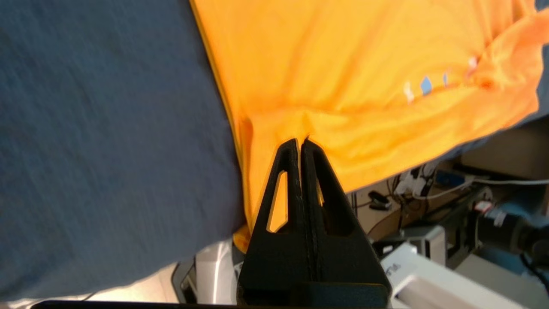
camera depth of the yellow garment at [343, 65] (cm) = 26.9
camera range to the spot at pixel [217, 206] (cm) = 24.2
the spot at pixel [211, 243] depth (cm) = 26.7
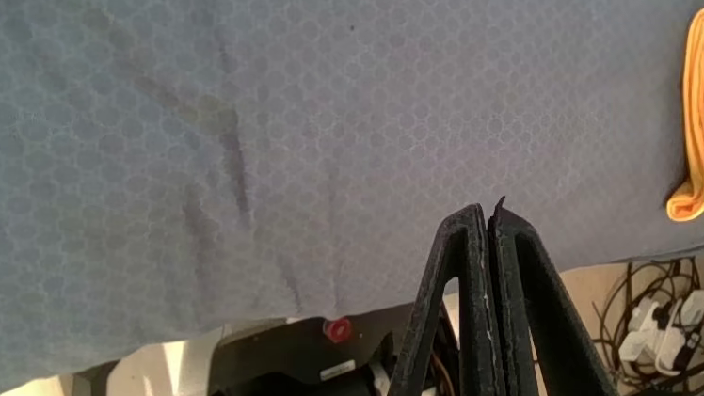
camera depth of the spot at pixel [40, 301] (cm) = 21.1
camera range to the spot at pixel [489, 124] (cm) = 28.6
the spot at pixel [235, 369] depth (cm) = 57.7
